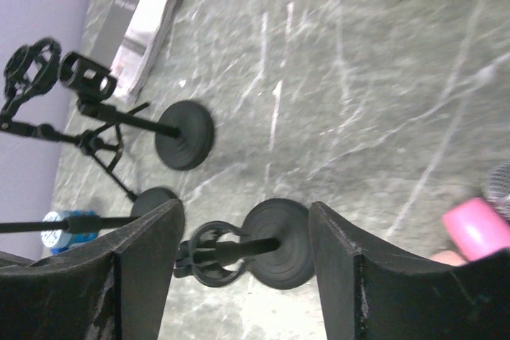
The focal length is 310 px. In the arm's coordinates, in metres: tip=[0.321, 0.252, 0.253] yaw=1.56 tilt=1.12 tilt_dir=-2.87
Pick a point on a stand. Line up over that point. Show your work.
Stand: pixel (282, 215)
Where the gripper would land: (356, 216)
Gap right in the picture ≈ -0.086 m
Gap up in the picture ≈ 0.002 m
Picture right, in the arm's axes = (cos(yaw), sin(yaw)) = (cos(1.56), sin(1.56)) = (0.011, 1.000)
Picture up, in the arm's axes = (-sin(yaw), cos(yaw)) = (-1.000, 0.011)
Move = gap right × picture right + gap up × picture up = -0.086 × (0.011, 1.000) + 0.002 × (-1.000, 0.011) = (-0.003, -0.086) m
Goal = tip + move = (0.321, 0.252) + (-0.003, -0.086) = (0.318, 0.166) m
Length of the move = √((-0.003)² + (-0.086)²) = 0.086 m
Already lined up (within 0.02 m)? 0.086 ≥ 0.02, so no
